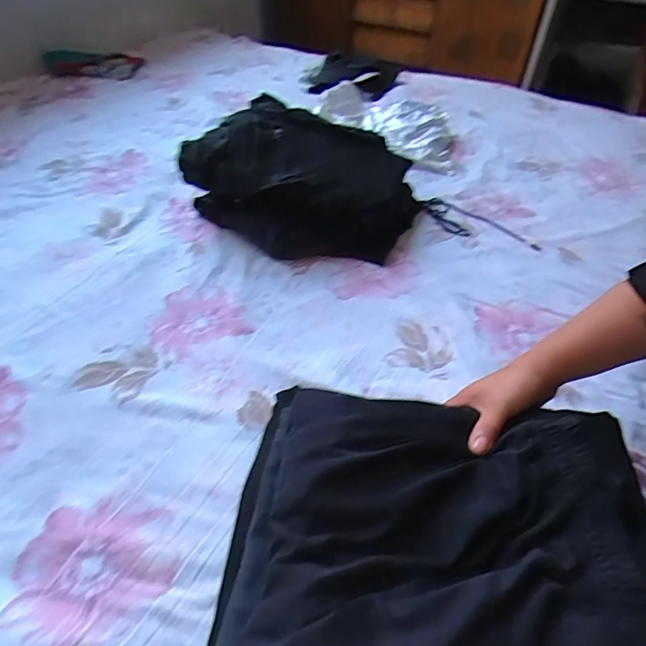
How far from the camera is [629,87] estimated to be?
2.138 m

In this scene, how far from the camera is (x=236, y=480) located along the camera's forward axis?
0.522 metres

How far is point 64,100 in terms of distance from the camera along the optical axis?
1303mm

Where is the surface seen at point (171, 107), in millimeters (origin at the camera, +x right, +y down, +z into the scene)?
(-461, -657, 1376)

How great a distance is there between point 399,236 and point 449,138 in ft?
1.512

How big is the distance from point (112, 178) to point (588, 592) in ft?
3.455

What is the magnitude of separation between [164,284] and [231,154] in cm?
24.5

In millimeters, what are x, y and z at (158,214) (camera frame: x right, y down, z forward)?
(-322, -212, 883)

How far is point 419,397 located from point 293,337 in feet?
0.673

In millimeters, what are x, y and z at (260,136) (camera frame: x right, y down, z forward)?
(-110, -329, 793)

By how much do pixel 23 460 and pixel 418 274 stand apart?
0.628 metres

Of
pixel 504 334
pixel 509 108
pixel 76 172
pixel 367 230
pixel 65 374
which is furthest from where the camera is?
pixel 509 108

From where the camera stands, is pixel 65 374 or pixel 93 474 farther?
pixel 65 374

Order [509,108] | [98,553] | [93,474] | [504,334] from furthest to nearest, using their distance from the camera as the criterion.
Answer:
[509,108]
[504,334]
[93,474]
[98,553]

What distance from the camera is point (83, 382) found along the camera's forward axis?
1.958ft

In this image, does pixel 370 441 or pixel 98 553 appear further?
pixel 98 553

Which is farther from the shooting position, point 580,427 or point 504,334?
point 504,334

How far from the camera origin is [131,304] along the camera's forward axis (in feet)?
2.304

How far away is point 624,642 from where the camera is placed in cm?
31.4

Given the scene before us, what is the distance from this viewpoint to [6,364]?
60.4cm

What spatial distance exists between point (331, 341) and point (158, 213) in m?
0.466

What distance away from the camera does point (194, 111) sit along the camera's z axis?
4.448 ft

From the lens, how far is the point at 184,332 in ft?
2.212
